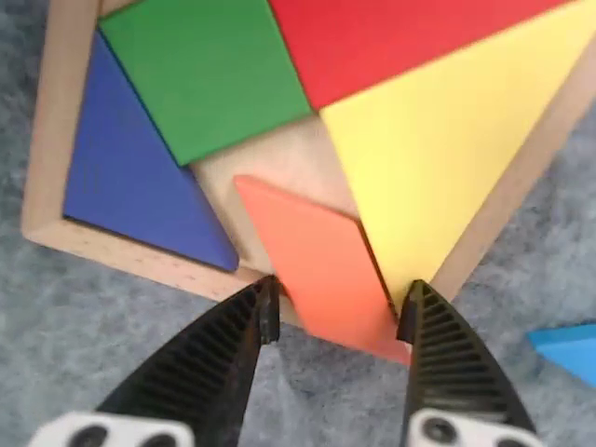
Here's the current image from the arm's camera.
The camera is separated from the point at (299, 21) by 10.1 centimetres.
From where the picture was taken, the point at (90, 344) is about 14.5 centimetres away.
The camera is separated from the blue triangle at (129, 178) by 11.8 centimetres.
